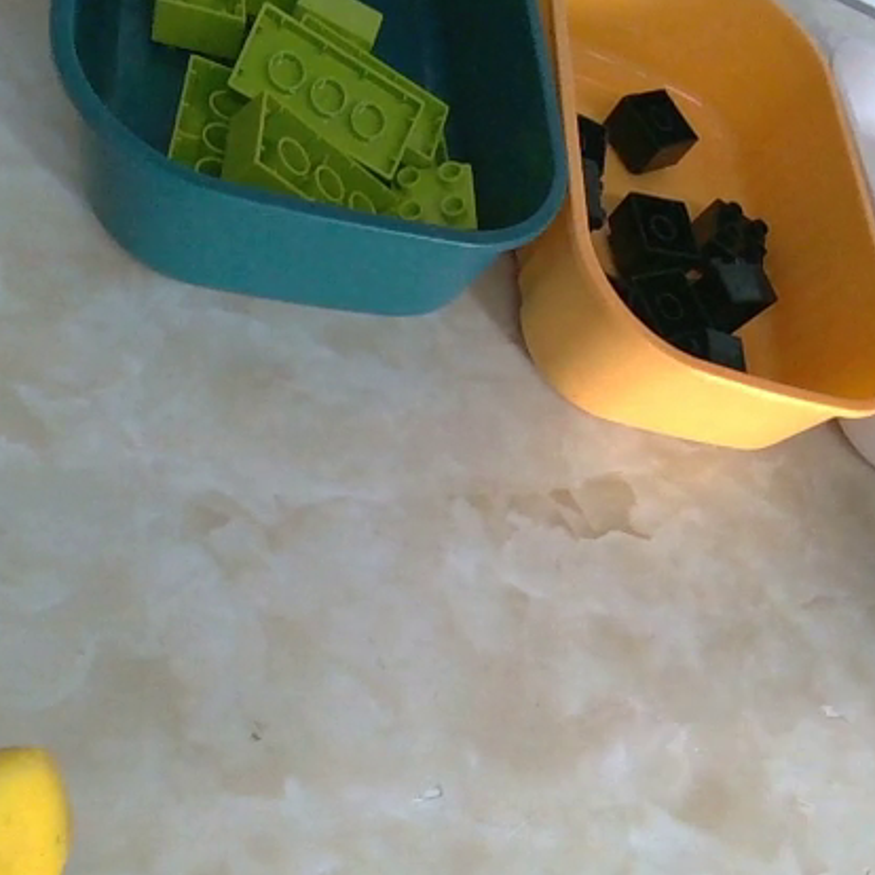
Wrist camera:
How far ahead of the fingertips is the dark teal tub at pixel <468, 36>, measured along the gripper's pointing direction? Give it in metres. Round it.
0.34 m.
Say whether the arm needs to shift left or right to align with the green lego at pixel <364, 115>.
Left.
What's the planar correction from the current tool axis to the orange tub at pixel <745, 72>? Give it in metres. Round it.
0.14 m to the right, 0.08 m up.
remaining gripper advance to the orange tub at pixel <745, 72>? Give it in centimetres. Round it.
42 cm.
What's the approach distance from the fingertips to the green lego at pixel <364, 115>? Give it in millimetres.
266 mm.
